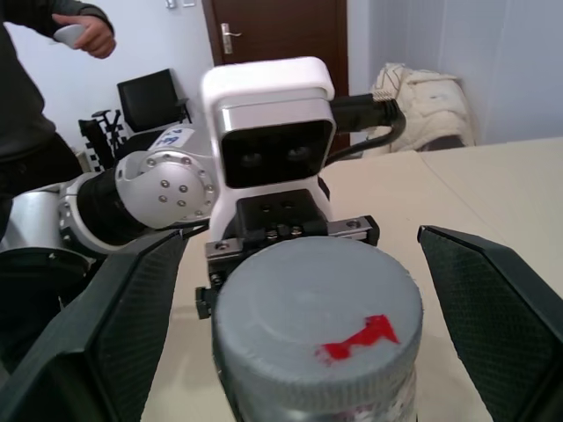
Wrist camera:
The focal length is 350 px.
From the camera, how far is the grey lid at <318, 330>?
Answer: 68 mm
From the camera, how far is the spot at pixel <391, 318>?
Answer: 70 mm
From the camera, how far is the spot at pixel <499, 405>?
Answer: 68 mm
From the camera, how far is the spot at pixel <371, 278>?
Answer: 78 mm
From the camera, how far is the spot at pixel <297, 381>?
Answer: 61 mm
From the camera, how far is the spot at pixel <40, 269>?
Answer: 241 mm
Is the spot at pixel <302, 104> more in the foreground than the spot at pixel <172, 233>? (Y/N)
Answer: N
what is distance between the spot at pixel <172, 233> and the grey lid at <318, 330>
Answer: 44 mm
